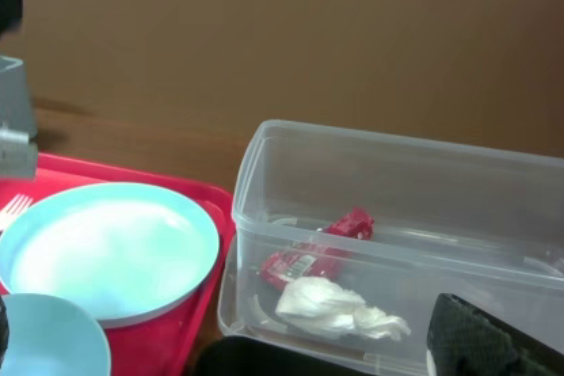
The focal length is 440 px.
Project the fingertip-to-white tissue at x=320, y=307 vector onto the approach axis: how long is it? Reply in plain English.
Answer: The along-axis distance from the fingertips to the white tissue at x=320, y=307 works out to 6.1 in.
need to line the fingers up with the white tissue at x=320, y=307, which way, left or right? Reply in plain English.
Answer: The lateral correction needed for the white tissue at x=320, y=307 is to the right.
